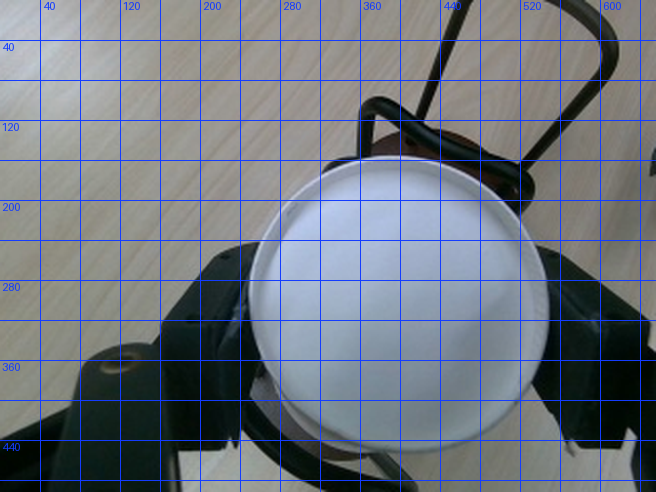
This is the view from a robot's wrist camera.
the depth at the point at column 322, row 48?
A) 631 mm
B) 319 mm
B
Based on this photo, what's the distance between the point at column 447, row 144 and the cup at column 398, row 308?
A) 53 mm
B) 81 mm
B
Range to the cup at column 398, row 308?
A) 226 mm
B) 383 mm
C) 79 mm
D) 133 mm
C
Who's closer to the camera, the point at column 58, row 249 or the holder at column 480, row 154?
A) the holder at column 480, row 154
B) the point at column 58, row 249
A
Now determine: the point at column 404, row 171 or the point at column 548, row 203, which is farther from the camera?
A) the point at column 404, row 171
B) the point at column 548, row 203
B
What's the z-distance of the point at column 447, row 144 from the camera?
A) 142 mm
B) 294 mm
A
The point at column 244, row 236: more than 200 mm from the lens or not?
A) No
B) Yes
B
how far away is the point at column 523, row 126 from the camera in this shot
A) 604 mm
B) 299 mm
B
